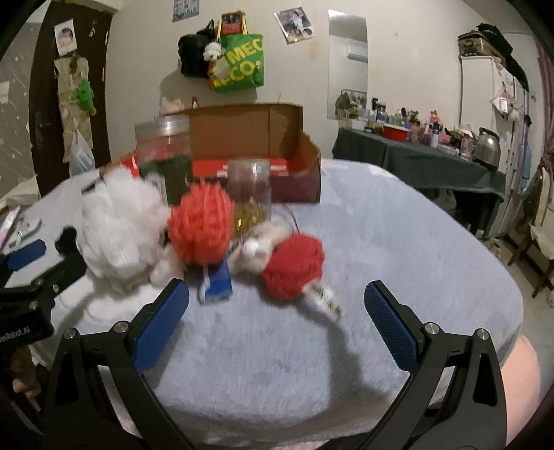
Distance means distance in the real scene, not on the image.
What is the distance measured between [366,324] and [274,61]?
151.1 centimetres

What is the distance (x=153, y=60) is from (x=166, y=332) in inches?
69.71

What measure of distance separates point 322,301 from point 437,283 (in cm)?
12.4

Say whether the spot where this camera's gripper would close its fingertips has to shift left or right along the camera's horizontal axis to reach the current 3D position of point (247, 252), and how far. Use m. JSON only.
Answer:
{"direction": "left", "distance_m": 0.021}

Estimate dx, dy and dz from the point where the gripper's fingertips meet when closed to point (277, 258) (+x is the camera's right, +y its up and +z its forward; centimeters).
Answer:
(0.0, 1.0, 2.1)

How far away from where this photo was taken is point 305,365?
101mm

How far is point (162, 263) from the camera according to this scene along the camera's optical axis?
5.84 inches

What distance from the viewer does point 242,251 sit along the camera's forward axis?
152 mm

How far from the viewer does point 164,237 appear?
171 mm

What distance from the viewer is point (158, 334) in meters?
0.071

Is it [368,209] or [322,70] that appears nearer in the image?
[368,209]

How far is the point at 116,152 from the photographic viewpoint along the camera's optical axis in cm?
136.2

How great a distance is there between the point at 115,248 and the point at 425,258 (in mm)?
277

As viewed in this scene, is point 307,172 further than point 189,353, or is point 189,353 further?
point 307,172

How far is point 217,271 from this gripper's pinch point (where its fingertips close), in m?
0.051

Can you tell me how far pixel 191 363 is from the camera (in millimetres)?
98

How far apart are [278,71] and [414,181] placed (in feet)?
3.527

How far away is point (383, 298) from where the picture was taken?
3.34 inches

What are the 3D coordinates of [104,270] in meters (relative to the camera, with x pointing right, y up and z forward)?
(-0.130, -0.037, 0.121)

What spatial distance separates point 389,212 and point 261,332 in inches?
9.61

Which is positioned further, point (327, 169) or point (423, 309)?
point (327, 169)

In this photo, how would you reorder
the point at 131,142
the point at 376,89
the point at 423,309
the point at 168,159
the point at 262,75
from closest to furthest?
the point at 423,309, the point at 168,159, the point at 262,75, the point at 376,89, the point at 131,142

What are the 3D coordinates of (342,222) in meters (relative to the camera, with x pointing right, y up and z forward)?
(0.081, -0.001, 0.249)

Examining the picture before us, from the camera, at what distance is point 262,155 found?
507 millimetres

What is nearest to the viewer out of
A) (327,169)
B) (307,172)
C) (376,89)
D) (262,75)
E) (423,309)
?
(423,309)

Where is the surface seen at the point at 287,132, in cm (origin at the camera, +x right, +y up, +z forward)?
(2.8, 21.2, 47.8)

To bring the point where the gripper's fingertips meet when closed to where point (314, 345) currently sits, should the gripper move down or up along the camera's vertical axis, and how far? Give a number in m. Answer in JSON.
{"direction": "down", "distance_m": 0.040}
